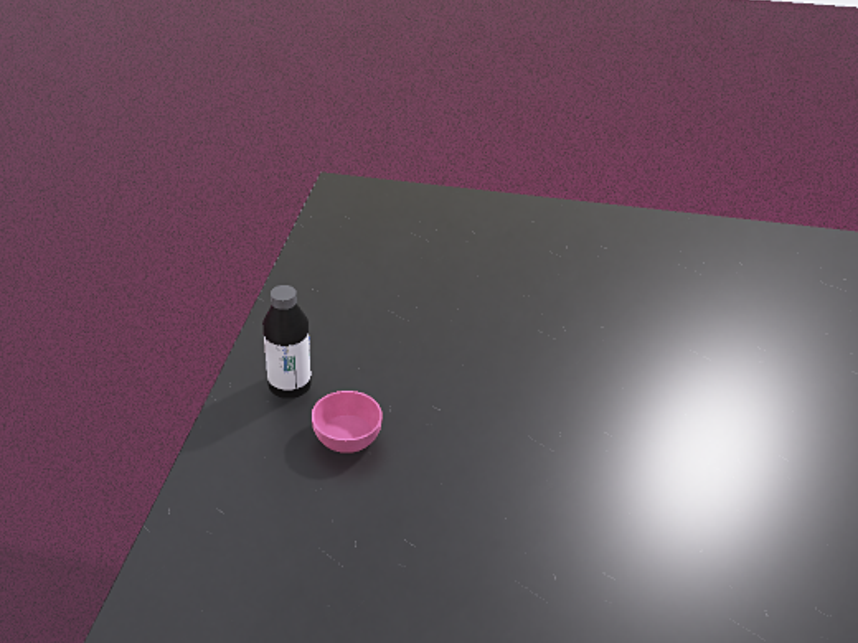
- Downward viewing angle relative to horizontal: 38°
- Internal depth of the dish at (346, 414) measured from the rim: 30 millimetres
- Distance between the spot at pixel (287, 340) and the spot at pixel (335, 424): 118 millimetres
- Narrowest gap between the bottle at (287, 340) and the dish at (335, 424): 47 millimetres
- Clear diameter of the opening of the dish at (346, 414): 78 millimetres
